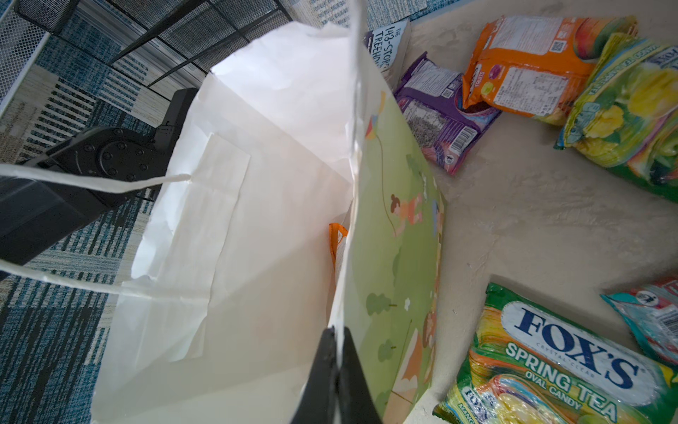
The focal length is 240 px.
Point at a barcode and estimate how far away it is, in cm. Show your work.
Position in the image: (464, 137)
Edge pixels: (453, 151), (472, 128)
Apparent size = √((472 − 453)² + (151 − 128)²) = 30 px
True size ≈ 3.6 cm
Distance = focal length × true size ÷ apparent size = 240 × 3.6 ÷ 30 = 28.8 cm
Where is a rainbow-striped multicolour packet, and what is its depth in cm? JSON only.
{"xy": [542, 371], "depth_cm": 20.5}
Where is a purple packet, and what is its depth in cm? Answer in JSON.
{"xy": [446, 127], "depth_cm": 31.4}
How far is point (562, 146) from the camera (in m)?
0.24
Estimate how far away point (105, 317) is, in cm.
54.5
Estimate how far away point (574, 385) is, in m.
0.19
